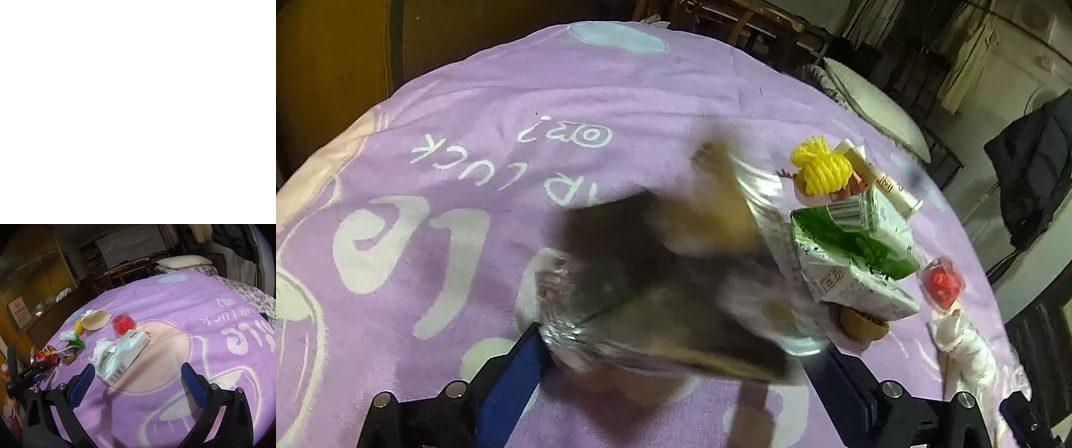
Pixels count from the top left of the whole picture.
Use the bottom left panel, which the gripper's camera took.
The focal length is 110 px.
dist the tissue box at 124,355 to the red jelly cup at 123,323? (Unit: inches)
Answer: 3.2
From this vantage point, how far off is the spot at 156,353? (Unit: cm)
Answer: 15.6
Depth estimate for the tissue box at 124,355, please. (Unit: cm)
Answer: 15.4
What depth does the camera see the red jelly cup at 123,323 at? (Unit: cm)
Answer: 21.7
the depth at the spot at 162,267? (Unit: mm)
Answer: 1096
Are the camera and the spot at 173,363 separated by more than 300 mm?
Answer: No
